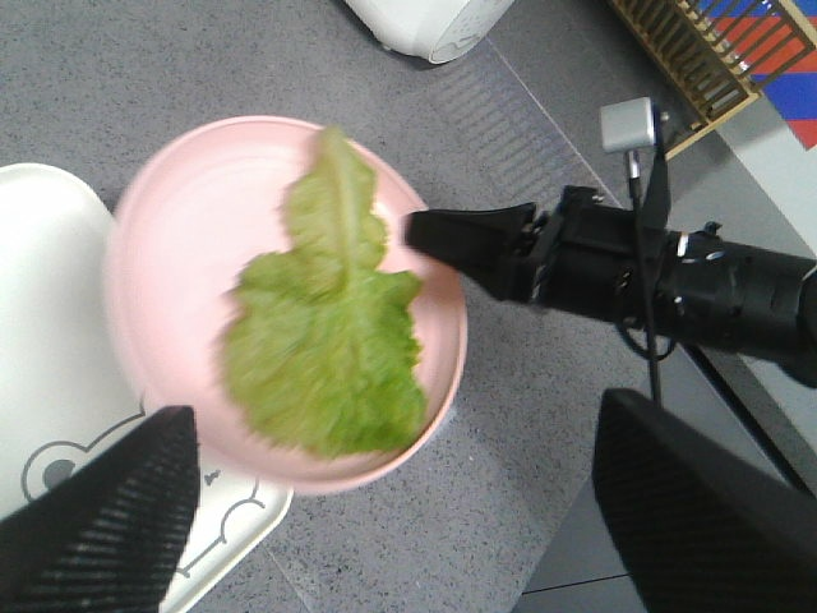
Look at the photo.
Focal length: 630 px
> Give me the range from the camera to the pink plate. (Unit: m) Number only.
0.317
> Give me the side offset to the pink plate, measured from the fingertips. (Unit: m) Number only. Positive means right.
-0.095
